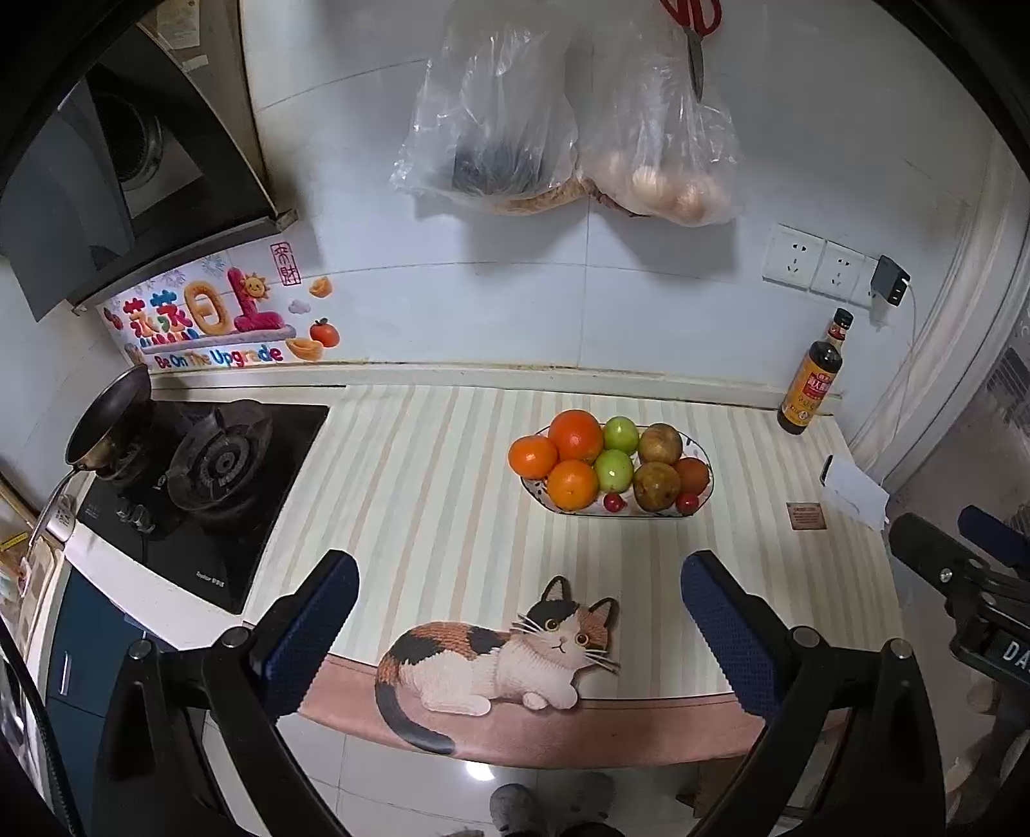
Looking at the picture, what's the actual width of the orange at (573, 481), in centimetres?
6.3 cm
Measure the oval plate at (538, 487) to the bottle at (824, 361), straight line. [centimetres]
48.9 cm
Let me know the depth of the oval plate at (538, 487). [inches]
20.6 in
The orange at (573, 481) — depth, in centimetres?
47.2 cm
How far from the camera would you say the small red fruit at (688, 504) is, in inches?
18.2 in
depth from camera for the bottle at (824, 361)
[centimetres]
47.1 cm
